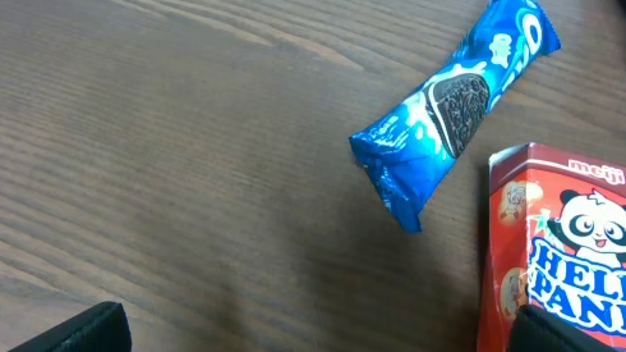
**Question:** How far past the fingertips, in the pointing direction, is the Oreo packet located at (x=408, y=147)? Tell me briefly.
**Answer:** It's 10.1 cm.

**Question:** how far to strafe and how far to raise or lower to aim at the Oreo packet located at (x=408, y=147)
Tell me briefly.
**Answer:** I'd say 4.1 cm right and 0.4 cm up.

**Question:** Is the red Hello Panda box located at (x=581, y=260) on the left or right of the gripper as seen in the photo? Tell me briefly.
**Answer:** Right!

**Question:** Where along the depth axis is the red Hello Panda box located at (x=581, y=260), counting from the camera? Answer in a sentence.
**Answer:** The red Hello Panda box located at (x=581, y=260) sits about 15.7 cm away.

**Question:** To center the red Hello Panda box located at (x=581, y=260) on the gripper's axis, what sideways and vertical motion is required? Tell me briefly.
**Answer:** It's 10.2 cm right and 2.4 cm down.

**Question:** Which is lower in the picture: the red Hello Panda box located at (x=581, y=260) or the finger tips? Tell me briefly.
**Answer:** The finger tips are lower in the picture.

